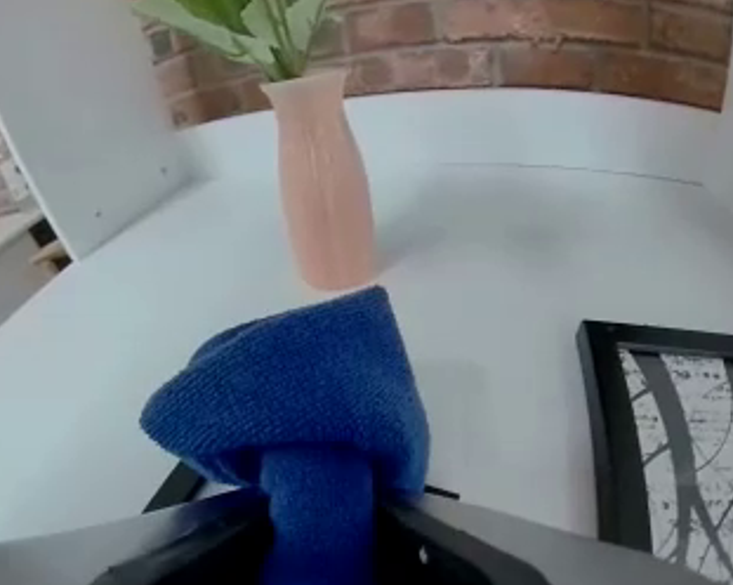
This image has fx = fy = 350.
Out of point 406,496 and point 121,531, which one is the farther away? Tell me briefly. For point 406,496 versus point 121,531, the deeper object is point 406,496.
For this photo, is the bunched blue cloth at 293,402 or point 580,369 closer to the camera? Answer in a sentence. Depth-wise, of the bunched blue cloth at 293,402 and point 580,369, the nearer is the bunched blue cloth at 293,402.
Let me know how far beyond point 639,345 point 27,104 sits along the viewing direction. (in m) Answer in a sentence. Behind point 639,345, at a greater camera distance, sits point 27,104, by 0.100m.
Compared with point 50,119, is point 533,53 closer to the camera? Return a boolean. false
